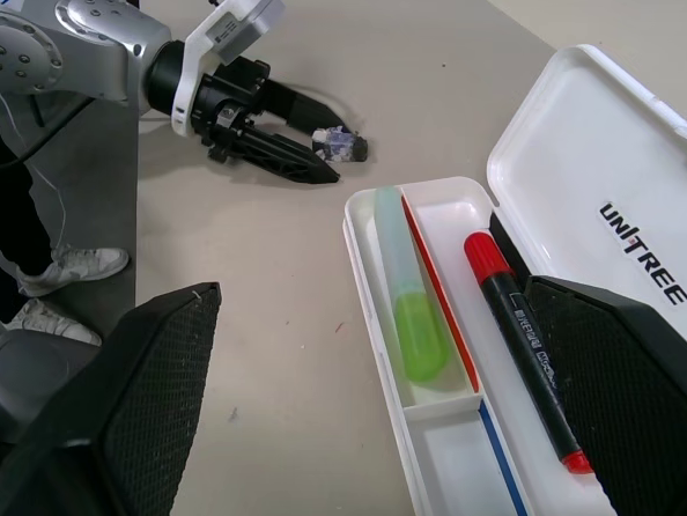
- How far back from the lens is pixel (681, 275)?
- 17.4 cm
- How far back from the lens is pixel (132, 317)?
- 7.4 cm
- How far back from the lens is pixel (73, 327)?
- 101.2 cm
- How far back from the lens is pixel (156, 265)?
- 27.0 cm
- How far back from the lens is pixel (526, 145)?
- 25.5 cm
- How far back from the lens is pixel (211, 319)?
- 9.3 cm
